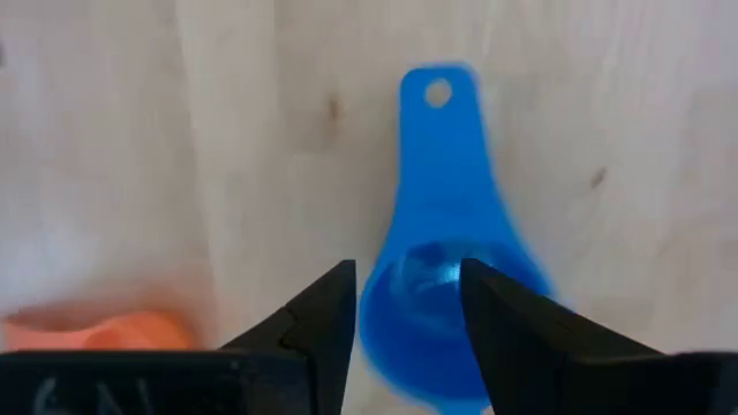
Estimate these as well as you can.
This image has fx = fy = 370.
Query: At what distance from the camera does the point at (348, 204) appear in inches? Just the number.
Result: 7.5
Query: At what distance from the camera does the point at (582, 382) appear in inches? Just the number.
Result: 2.1
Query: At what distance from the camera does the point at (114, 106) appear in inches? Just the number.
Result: 7.4
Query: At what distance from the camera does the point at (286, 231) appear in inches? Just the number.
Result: 7.7
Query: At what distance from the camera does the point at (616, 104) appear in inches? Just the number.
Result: 6.5
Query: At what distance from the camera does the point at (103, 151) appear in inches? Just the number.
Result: 7.6
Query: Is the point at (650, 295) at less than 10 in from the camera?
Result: Yes.
